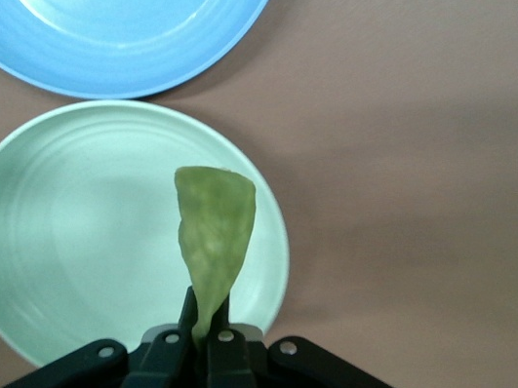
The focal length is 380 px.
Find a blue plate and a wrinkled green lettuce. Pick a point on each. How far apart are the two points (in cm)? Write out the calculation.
Blue plate: at (115, 15), depth ≈ 20.9 cm
Wrinkled green lettuce: at (215, 197), depth ≈ 14.9 cm
Offset across the image ≈ 11.3 cm
Depth offset = 20.9 − 14.9 = 6.0 cm
Distance = √(offset across the image² + depth offset²) = √(11.3² + 6.0²) = 12.8 cm
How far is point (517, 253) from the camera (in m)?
0.248
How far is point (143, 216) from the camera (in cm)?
24.1
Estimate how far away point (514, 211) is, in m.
0.240
